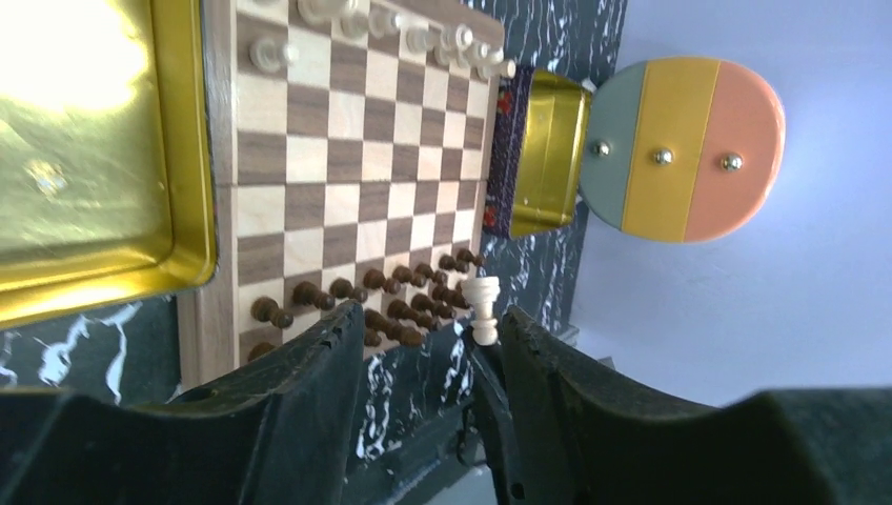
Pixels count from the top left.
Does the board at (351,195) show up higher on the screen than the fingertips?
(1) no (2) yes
2
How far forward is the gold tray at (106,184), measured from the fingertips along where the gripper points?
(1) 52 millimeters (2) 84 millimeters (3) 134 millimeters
2
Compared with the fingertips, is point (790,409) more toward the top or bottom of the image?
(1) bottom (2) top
1
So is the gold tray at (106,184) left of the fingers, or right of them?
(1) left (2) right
1
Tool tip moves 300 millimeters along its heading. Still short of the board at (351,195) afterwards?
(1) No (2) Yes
1
